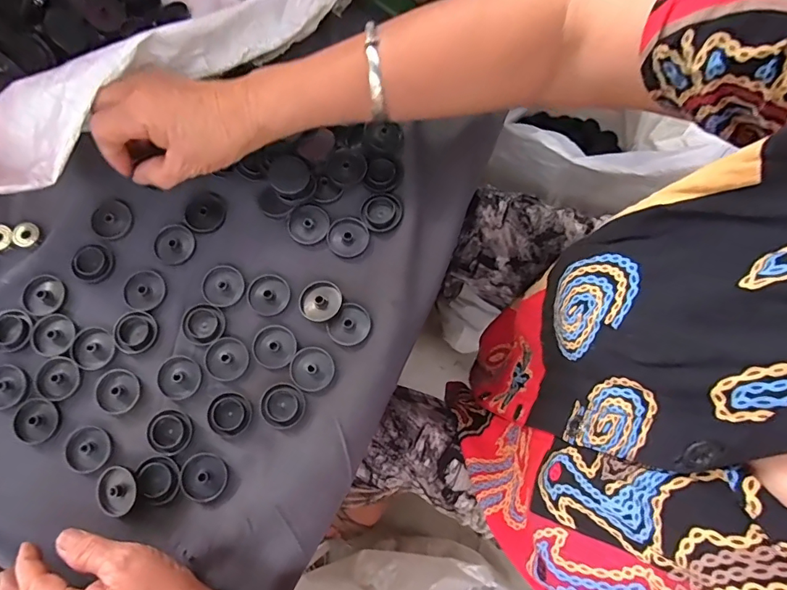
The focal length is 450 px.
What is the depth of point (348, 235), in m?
0.361
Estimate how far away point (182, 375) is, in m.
0.338
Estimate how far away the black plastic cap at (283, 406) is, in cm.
33.6
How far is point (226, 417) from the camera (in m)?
0.332
